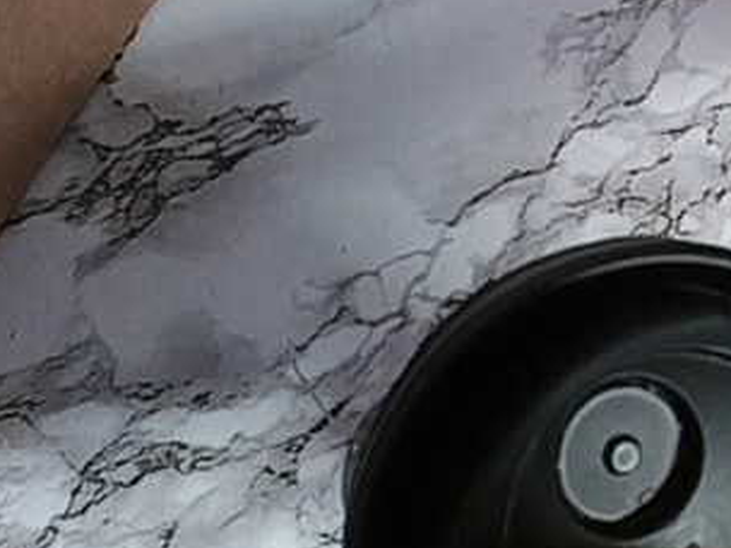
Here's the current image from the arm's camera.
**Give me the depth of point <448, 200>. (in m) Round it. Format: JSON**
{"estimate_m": 0.22}

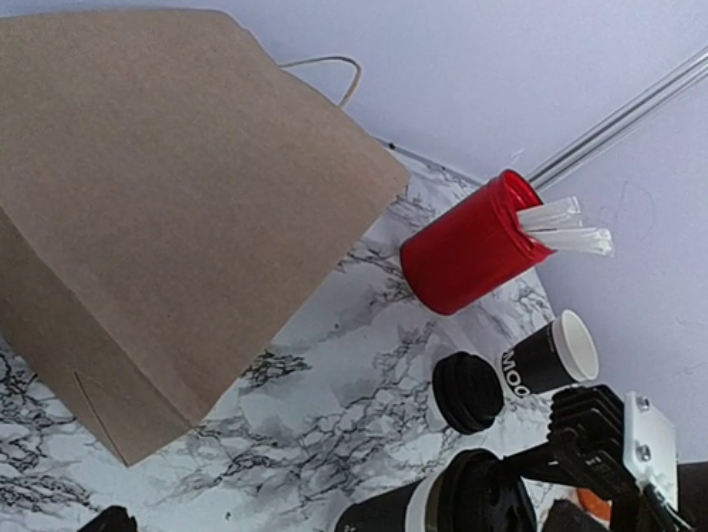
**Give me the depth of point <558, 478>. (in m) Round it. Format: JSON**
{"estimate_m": 0.27}

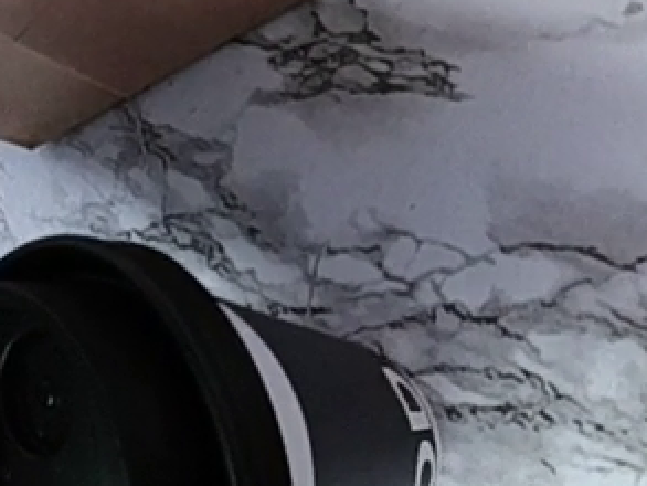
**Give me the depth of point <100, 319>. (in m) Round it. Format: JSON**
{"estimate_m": 0.11}

